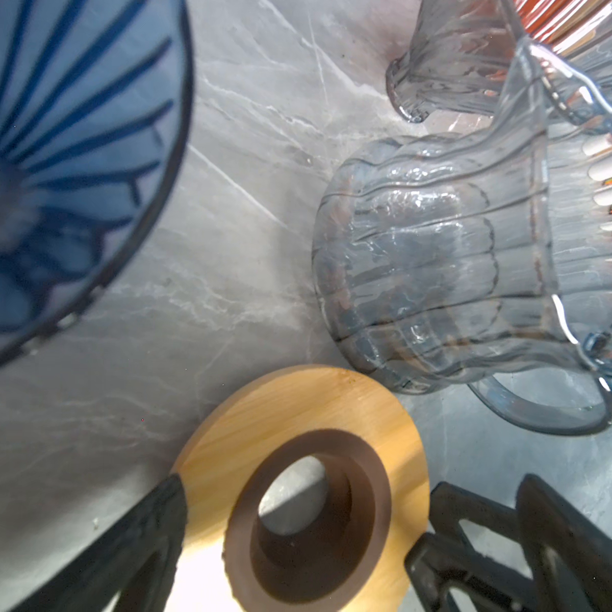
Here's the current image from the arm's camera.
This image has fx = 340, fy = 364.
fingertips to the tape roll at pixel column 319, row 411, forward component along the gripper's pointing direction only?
0.028 m

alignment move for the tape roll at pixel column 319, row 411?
0.010 m left / 0.003 m up

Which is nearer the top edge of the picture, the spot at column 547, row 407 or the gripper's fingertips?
the spot at column 547, row 407

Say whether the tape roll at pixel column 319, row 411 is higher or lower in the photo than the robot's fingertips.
higher

